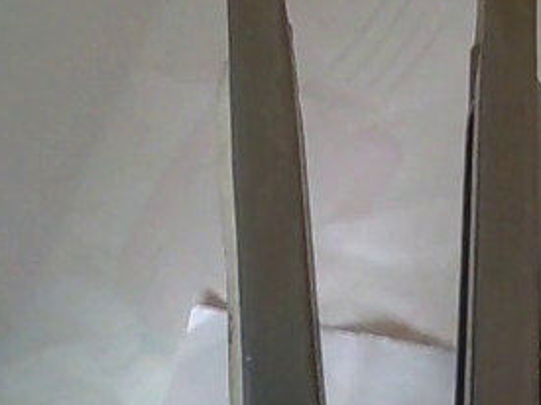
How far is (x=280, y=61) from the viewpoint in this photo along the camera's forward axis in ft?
0.315

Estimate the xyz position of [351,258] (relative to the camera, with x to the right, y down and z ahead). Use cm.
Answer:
(2.5, 1.8, 24.0)

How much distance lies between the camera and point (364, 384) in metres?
0.239

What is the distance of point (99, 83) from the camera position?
30.6 cm

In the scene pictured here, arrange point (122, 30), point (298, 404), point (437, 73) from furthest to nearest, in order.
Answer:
point (122, 30) → point (437, 73) → point (298, 404)

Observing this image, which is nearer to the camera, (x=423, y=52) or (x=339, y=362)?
(x=423, y=52)

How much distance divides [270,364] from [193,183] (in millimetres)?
199

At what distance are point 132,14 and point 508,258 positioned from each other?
0.234 m

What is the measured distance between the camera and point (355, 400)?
9.48 inches

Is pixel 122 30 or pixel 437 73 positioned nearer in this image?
pixel 437 73

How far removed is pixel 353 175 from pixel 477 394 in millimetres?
162

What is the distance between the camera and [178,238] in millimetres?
285

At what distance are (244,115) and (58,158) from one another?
0.242 meters

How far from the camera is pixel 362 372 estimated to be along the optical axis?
0.784ft

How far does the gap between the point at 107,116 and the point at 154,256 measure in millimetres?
56

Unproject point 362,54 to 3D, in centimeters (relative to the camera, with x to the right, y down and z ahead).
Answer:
(2.8, -4.4, 23.6)

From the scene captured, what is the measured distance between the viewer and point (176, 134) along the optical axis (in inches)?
11.15

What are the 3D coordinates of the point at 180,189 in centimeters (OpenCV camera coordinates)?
(-3.1, -0.4, 28.3)

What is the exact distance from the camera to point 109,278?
1.008 ft

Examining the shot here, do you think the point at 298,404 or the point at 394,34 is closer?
the point at 298,404

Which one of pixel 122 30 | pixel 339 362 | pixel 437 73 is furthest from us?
pixel 122 30

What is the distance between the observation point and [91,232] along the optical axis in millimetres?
312

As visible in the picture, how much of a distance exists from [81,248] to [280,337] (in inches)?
9.63
